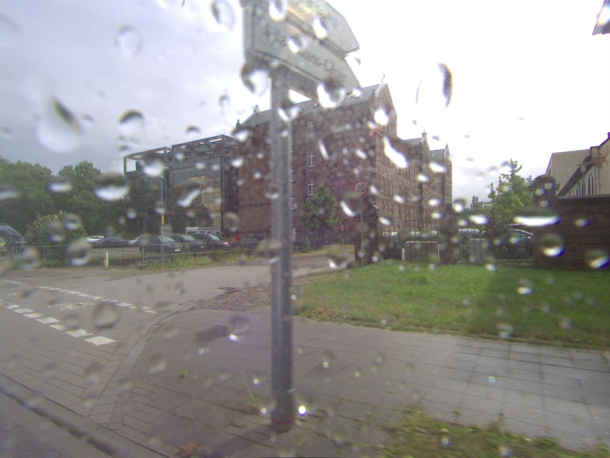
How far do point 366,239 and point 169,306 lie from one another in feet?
29.3

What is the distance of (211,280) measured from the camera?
12.5 metres

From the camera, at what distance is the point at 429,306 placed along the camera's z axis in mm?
6962

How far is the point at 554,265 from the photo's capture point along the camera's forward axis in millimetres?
11891

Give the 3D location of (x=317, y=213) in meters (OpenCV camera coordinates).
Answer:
(1.40, -1.59, 41.18)

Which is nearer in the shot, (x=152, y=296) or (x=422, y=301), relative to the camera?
(x=422, y=301)

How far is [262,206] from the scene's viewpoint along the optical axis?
55832 millimetres

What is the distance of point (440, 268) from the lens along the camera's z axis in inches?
480

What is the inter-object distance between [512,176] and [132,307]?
36.2 metres

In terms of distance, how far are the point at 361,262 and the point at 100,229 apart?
6272 centimetres

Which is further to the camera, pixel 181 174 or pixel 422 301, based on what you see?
pixel 181 174

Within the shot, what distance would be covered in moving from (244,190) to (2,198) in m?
36.0

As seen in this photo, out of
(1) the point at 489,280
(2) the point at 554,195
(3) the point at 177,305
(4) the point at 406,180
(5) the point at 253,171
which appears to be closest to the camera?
(3) the point at 177,305

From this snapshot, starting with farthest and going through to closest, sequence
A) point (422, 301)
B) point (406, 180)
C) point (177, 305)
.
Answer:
point (406, 180) → point (177, 305) → point (422, 301)

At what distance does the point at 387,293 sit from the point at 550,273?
18.5 feet

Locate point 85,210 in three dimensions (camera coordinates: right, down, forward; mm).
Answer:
(-36619, -3030, 61779)

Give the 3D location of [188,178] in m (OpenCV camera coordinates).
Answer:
(-19.85, -8.37, 63.71)

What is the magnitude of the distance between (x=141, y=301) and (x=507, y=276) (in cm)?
883

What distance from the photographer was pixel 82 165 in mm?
69458

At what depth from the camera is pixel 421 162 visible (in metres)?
68.3

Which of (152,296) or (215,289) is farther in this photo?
(215,289)

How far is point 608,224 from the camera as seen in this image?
37.2ft

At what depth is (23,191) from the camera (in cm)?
5997
